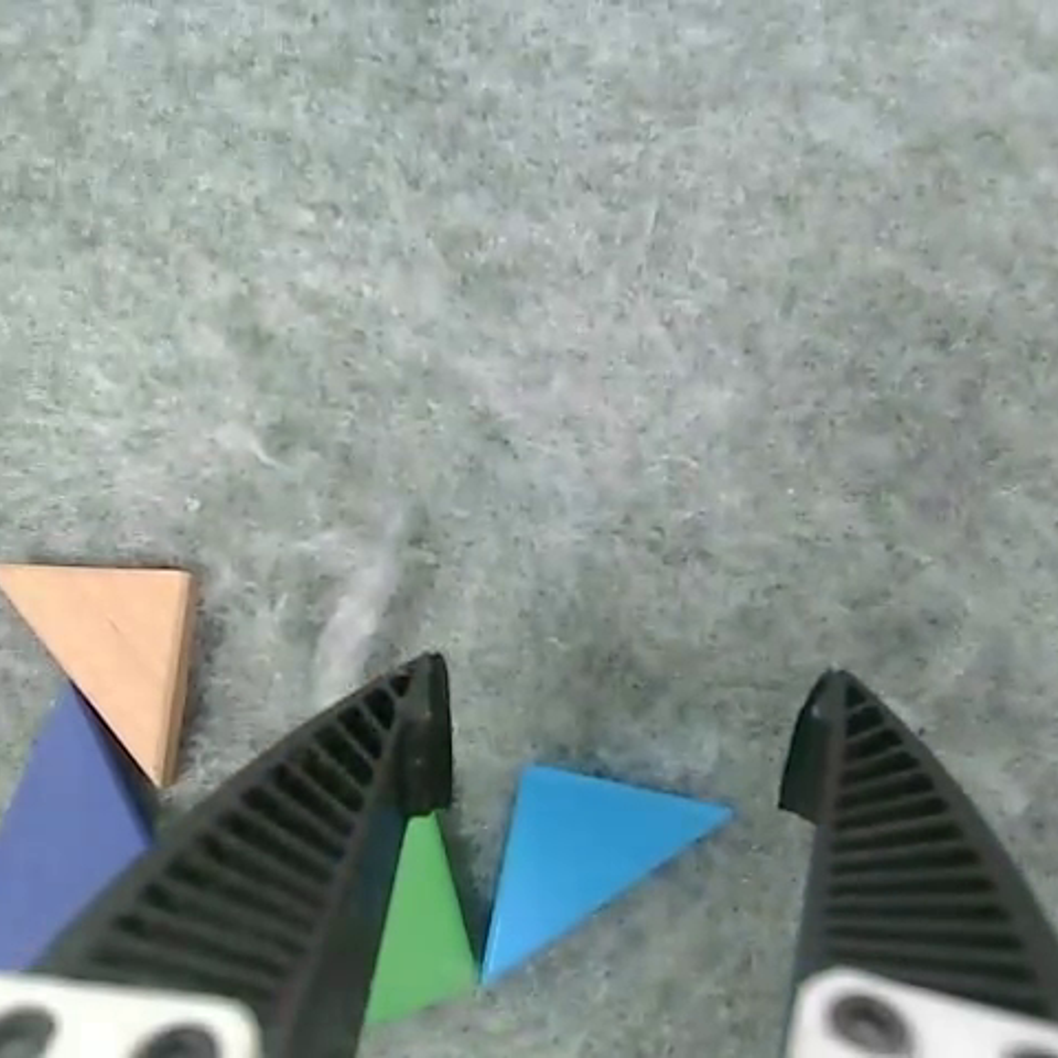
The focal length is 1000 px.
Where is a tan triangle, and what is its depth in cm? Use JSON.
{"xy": [111, 629], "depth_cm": 17.5}
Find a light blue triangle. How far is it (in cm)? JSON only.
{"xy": [583, 847], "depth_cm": 16.9}
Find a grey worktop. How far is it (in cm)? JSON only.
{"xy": [682, 265], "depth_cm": 20.4}
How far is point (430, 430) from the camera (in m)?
0.193
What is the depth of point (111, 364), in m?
0.193
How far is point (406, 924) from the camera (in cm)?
16.3
